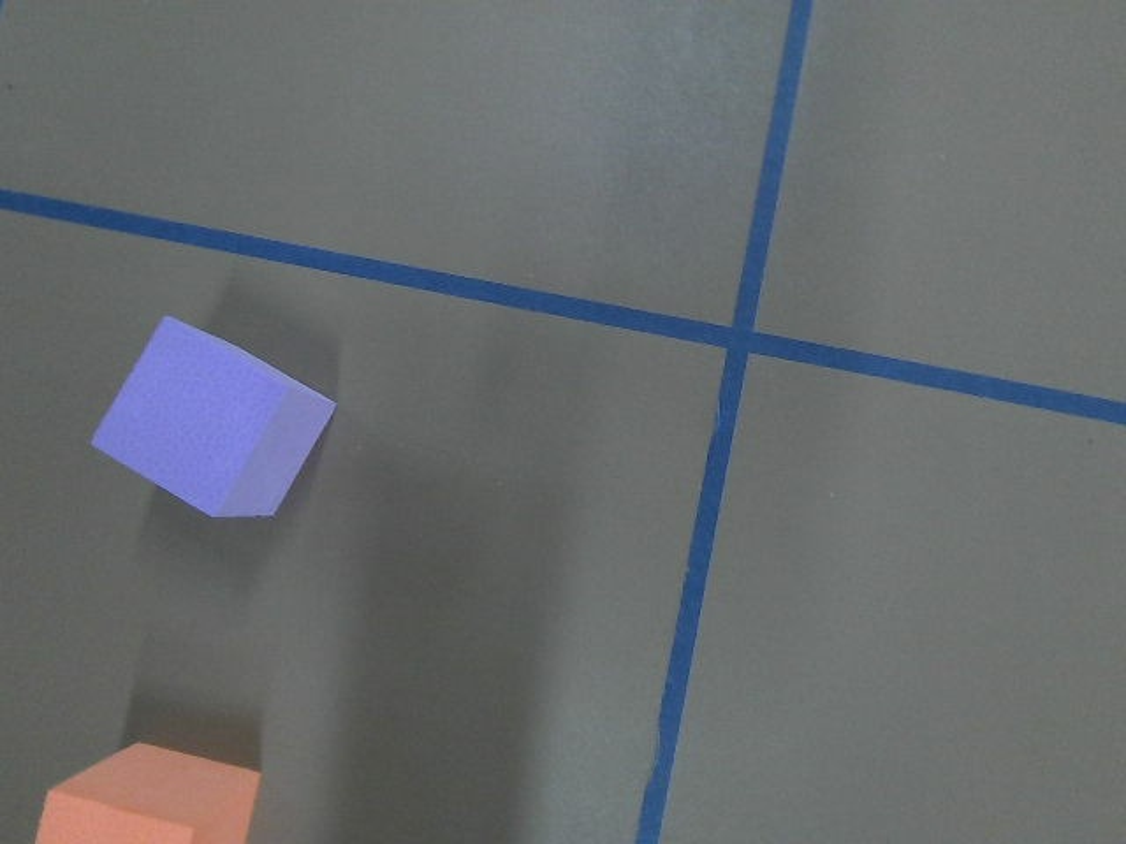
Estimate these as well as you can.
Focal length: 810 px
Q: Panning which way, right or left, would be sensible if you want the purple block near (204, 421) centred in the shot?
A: left
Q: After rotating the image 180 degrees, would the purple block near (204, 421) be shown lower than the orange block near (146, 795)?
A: yes
